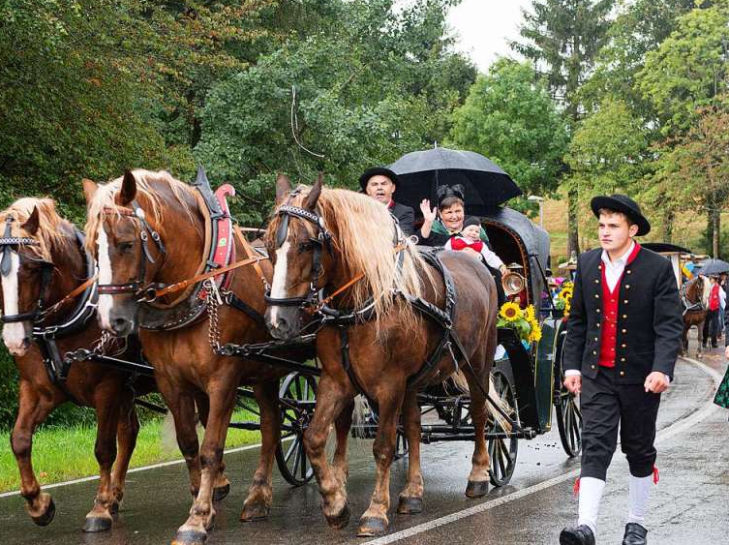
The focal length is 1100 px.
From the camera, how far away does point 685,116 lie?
49004 millimetres

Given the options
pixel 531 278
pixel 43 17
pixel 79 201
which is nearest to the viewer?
pixel 531 278

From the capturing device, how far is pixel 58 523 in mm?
7450

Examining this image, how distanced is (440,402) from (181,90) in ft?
48.7

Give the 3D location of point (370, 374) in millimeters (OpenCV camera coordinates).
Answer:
(37, 637, 6878)

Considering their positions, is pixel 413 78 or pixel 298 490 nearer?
pixel 298 490

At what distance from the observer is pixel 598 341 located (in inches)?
244

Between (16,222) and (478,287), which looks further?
(478,287)

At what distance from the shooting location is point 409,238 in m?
7.41

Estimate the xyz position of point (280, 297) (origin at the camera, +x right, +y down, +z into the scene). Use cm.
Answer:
(-48, 15, 634)

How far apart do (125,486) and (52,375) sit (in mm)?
2227

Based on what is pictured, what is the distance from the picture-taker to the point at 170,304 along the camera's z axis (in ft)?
21.6

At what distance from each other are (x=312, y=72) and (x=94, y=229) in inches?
658

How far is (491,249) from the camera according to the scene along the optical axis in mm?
10265

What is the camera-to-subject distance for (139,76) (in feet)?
52.4

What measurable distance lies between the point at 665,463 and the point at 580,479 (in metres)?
3.64

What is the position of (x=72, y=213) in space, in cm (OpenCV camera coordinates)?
(-381, -77, 1440)

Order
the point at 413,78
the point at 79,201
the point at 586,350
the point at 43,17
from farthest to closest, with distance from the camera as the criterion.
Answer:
the point at 413,78
the point at 79,201
the point at 43,17
the point at 586,350

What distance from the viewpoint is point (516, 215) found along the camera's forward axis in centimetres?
1090

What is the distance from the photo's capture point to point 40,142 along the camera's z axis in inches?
565

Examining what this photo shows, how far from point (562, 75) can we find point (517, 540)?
5487 cm

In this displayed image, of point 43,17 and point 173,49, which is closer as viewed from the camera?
point 43,17

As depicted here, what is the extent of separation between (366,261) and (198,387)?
1.30 m
